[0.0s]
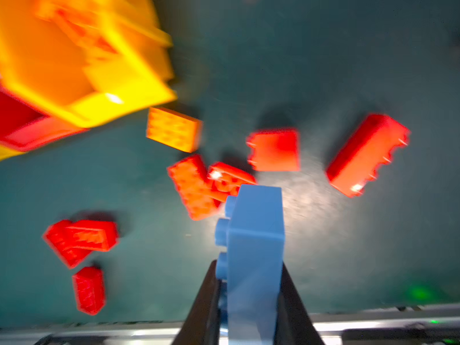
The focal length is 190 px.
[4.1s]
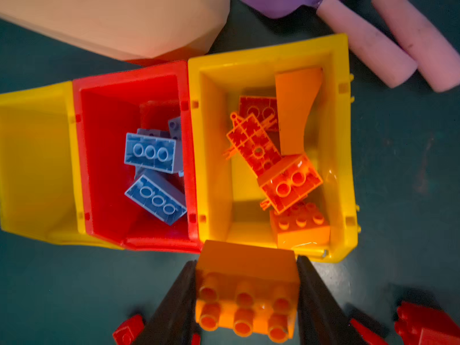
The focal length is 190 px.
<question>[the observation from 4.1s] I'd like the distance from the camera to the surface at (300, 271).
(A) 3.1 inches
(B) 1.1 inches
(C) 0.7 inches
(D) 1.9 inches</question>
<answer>A</answer>
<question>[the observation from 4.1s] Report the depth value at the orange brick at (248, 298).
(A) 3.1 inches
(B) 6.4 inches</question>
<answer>A</answer>
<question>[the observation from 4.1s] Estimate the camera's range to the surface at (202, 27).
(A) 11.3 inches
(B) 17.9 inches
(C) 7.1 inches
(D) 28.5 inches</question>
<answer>C</answer>
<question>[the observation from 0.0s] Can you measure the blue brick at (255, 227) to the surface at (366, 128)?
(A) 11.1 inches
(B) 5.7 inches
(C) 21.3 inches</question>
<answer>B</answer>
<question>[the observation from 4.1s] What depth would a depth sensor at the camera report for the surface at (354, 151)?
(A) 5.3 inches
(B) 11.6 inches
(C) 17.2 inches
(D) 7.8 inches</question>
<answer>D</answer>
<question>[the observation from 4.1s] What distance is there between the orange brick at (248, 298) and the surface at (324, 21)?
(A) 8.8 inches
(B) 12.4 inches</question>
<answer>A</answer>
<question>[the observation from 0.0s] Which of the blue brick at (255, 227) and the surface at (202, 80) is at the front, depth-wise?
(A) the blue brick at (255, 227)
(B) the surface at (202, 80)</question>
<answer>A</answer>
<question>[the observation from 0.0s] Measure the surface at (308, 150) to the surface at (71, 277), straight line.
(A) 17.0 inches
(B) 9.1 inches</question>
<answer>A</answer>
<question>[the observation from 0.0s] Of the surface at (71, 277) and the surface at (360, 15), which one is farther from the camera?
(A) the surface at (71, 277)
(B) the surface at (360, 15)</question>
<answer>A</answer>
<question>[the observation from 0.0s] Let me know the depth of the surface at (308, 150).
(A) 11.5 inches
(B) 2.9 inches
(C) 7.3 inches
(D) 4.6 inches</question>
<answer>C</answer>
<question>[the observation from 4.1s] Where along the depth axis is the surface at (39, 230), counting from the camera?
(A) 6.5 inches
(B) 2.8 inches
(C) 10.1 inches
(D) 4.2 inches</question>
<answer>C</answer>
